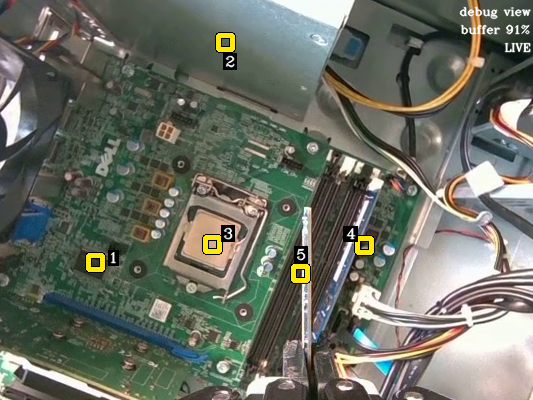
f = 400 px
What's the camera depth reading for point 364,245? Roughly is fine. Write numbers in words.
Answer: twenty-six centimetres
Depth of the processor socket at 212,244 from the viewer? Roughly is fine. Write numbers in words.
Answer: twenty-six centimetres
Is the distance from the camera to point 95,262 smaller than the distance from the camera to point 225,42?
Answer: no
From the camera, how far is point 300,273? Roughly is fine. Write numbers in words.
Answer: twenty-six centimetres
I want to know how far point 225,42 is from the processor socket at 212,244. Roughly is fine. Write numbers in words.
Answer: thirteen centimetres
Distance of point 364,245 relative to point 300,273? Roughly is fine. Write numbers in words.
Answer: five centimetres
